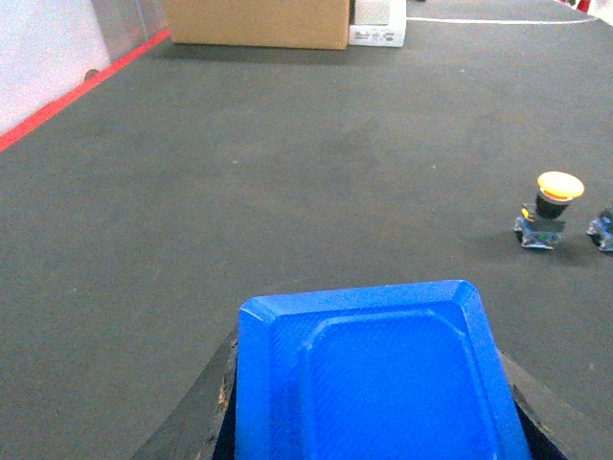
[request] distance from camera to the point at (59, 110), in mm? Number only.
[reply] 717
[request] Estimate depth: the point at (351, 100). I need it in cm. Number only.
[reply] 72.8
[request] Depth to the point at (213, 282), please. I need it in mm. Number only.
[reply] 386
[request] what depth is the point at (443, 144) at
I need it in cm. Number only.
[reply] 59.9
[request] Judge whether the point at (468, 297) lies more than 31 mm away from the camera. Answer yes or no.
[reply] yes
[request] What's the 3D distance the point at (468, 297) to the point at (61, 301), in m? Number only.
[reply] 0.403
